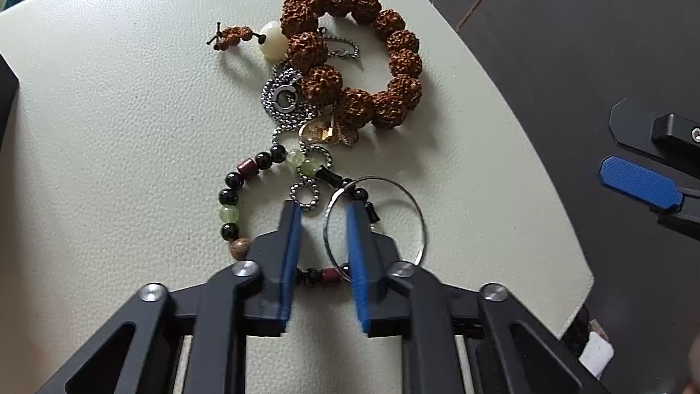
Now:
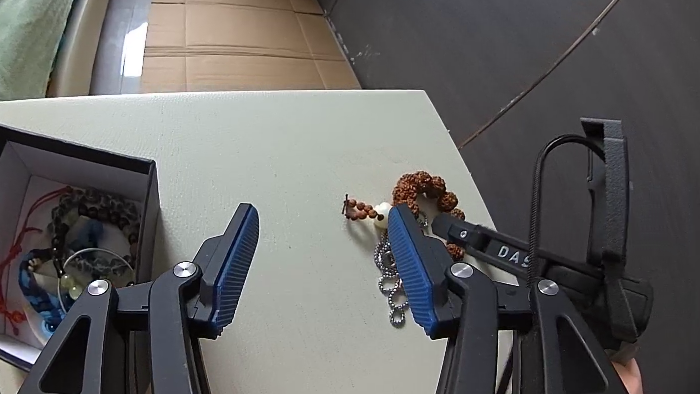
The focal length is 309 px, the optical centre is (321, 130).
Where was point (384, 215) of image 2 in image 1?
[268, 37]
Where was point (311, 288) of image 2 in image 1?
[157, 148]
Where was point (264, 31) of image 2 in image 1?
out of view
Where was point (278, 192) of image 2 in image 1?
[134, 39]
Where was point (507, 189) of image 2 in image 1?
[518, 69]
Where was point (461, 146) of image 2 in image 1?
[458, 29]
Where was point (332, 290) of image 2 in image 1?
[188, 150]
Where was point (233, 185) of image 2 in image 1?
[87, 43]
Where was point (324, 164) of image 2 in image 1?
[199, 2]
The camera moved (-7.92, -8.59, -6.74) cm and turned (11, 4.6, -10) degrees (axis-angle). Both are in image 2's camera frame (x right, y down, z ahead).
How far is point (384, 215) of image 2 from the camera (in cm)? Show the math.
Same point in image 1: (268, 37)
Lens distortion: small
Without the rotation = (268, 37) rotated by (-11, -4.6, 10) degrees = (256, 88)
Shift in x = 256 - 384 = -128 px
Pixels from centre = 256 - 321 = -65 px
Depth = (focal length × move right - pixels from centre × move ahead) / shift = (309 × (-7.92) - (-65) × (-6.74)) / (-128) = (-2447.28 - 438.1) / (-128) = -2885.38 / (-128) = 22.5 cm
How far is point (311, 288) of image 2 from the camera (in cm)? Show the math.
Same point in image 1: (157, 148)
Lens distortion: too large to triangulate
Estimated depth ≈ 18.3 cm
